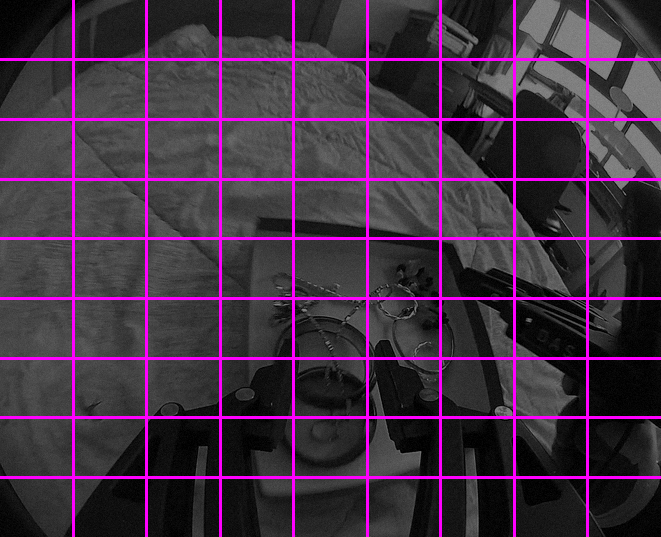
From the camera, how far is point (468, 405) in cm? 19.4 centimeters.
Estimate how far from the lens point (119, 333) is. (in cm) 14.0 centimeters.
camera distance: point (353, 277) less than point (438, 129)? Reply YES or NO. YES.
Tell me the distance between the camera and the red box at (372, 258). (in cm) 25.2 centimeters.
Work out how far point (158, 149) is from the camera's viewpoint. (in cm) 26.0 centimeters.
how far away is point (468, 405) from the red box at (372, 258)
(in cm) 17.4 centimeters.
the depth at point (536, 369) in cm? 22.5 centimeters.
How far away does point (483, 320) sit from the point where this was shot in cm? 21.2 centimeters.
